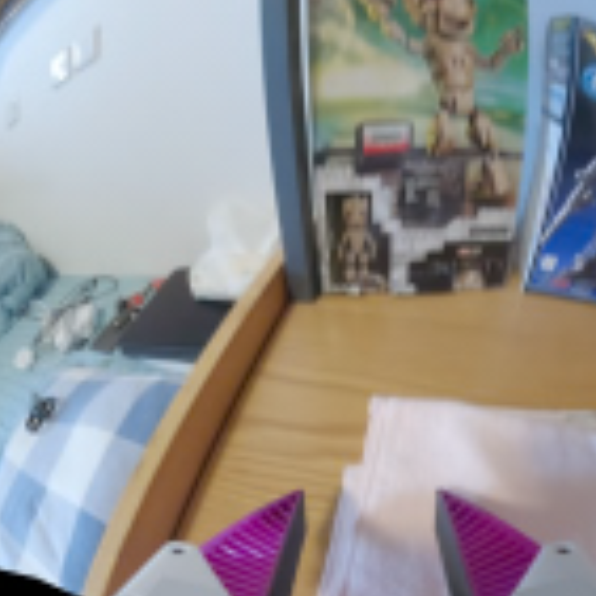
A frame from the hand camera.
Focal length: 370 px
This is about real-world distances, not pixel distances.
Prompt: Measure the straight-line distance from the point at 462,90 to the point at 158,217. A rough figure will do. Don't use digits.
Response: sixty centimetres

Prompt: I'd like the distance from the camera to the point at 175,264. A rough figure will do. Don't use digits.
Response: seventy-five centimetres

Prompt: What depth would a depth sensor at the camera report for the point at 158,217? A rough figure will do. Don't use digits.
Response: sixty-nine centimetres

